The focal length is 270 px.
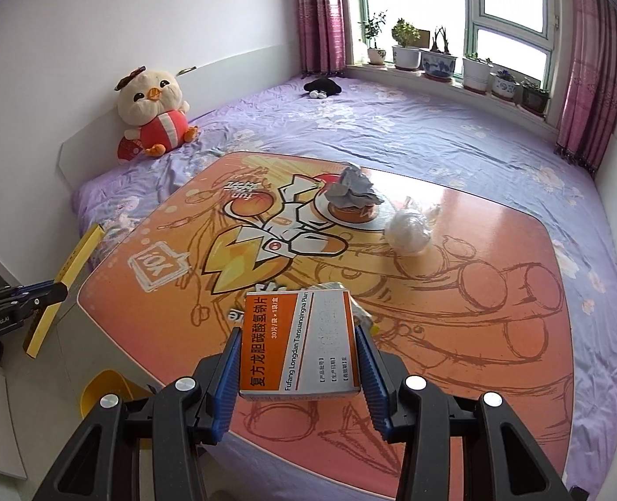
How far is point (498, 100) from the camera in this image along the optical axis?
1119mm

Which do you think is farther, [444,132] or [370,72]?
[370,72]

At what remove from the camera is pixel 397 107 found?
4.246 ft

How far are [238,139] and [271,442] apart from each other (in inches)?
45.50

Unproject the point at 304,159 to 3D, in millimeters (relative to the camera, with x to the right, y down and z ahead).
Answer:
(-6, -151, 434)

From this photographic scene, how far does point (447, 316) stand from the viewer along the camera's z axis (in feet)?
0.69

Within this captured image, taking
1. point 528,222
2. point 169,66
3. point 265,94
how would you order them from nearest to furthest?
point 528,222, point 169,66, point 265,94

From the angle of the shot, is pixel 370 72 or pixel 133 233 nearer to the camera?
pixel 133 233

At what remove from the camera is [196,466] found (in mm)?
43

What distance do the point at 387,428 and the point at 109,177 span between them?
1.35 metres

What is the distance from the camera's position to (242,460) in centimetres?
31.3

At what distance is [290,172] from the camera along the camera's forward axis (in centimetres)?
40.4

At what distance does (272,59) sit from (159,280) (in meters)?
1.83

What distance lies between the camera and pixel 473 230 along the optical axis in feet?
0.95

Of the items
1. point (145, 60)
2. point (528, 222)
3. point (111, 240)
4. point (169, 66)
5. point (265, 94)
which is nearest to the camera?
point (528, 222)

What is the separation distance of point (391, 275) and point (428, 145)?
0.96 metres

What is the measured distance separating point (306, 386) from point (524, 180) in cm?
119.7

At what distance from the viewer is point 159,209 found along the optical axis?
36.8 cm

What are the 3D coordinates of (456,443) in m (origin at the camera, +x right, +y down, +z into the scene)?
(0.108, 0.136, 0.135)

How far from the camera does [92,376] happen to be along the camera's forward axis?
2.835ft

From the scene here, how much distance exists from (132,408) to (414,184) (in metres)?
0.39

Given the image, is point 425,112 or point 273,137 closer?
point 273,137

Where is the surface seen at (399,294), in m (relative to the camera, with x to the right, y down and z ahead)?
(0.083, 0.039, 0.233)
